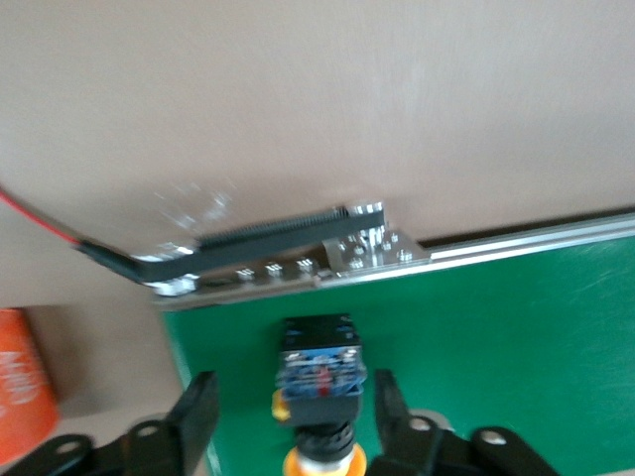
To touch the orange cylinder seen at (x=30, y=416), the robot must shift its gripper 16.4 centimetres to the left, 4.8 centimetres down and 6.1 centimetres forward.
